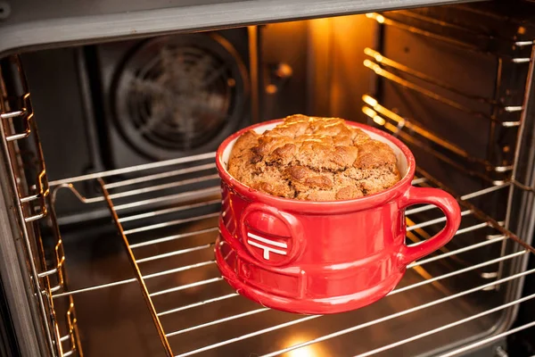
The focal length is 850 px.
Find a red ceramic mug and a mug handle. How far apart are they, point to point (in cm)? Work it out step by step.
Red ceramic mug: at (322, 238), depth: about 67.0 cm
Mug handle: at (442, 234), depth: about 70.6 cm
Offset across the image: about 10.2 cm
Depth offset = 70.6 - 67.0 = 3.6 cm
Distance = sqrt(offset across the image^2 + depth offset^2) = sqrt(10.2^2 + 3.6^2) = 10.8 cm
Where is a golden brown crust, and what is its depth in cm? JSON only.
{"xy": [314, 160], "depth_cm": 69.5}
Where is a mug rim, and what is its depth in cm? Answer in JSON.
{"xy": [317, 204], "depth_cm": 65.6}
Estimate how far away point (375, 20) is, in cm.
92.6
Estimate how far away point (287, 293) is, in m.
0.692
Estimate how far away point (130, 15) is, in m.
0.570
